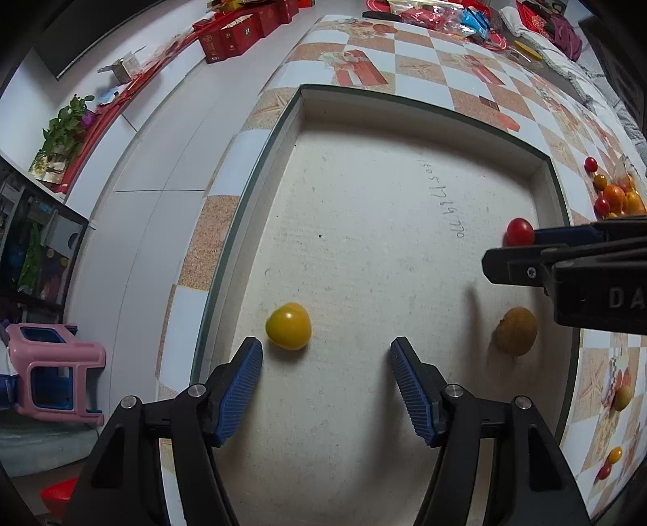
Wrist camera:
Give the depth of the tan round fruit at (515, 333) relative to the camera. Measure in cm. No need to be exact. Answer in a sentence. The depth of the tan round fruit at (515, 333) is 10 cm.
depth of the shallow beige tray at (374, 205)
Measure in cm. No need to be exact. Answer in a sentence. The distance between the lens and the shallow beige tray at (374, 205) is 15 cm.
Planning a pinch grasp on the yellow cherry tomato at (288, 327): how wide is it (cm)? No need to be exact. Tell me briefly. The yellow cherry tomato at (288, 327) measures 2 cm across.
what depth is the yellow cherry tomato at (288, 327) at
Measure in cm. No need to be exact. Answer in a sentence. Seen from the camera, the yellow cherry tomato at (288, 327) lies at a depth of 11 cm.
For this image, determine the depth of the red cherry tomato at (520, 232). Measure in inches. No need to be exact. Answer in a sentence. The z-distance from the camera to the red cherry tomato at (520, 232) is 5 in.
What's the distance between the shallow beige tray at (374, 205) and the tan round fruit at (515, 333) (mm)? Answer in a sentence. The real-world distance between the shallow beige tray at (374, 205) and the tan round fruit at (515, 333) is approximately 113 mm.
